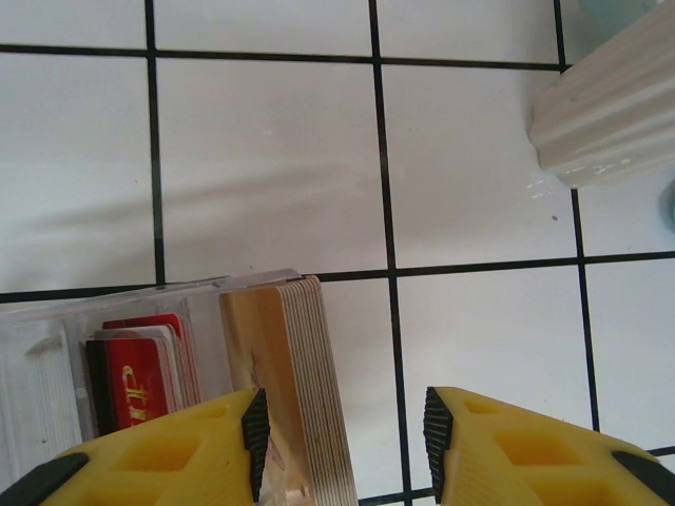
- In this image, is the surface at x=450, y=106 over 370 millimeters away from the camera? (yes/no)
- No.
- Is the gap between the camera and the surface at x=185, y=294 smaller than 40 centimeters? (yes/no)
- Yes.
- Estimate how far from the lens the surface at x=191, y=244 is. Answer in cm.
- ~17.4 centimeters.
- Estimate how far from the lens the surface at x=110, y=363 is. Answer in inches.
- ~5.2 inches.
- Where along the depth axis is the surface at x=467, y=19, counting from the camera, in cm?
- ~20.4 centimeters.
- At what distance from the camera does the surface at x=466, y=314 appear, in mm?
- ~195 millimeters.
